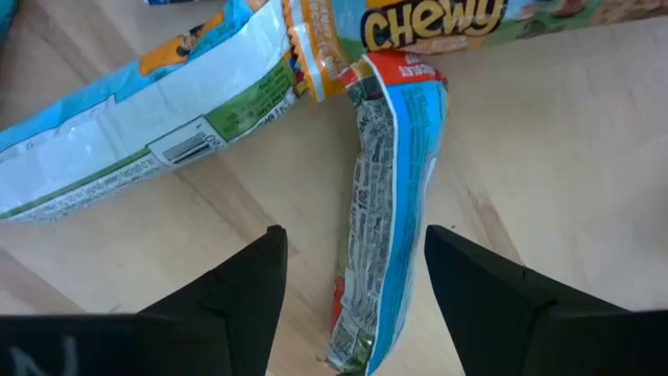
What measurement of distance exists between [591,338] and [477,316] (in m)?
0.03

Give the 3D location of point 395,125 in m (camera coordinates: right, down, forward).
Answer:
(0.017, -0.016, 0.090)

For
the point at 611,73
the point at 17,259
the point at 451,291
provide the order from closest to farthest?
1. the point at 451,291
2. the point at 611,73
3. the point at 17,259

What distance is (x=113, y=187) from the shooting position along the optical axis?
103 mm

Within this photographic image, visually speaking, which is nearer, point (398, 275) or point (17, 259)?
point (398, 275)

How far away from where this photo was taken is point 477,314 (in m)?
0.08

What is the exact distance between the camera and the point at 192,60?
8.7cm

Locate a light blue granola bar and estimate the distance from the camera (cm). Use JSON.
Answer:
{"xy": [388, 198], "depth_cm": 9.9}

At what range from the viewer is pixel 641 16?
0.09m

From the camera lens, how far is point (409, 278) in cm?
11.6

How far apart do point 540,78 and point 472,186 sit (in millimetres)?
42

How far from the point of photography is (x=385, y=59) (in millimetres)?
92

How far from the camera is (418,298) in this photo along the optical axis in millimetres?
149

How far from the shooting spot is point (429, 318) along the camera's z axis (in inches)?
6.06

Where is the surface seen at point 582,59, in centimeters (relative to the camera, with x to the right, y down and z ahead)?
(8.1, -4.1, 10.8)

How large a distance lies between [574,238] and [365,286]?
0.292 ft

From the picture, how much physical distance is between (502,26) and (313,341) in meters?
0.14

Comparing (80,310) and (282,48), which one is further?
(80,310)
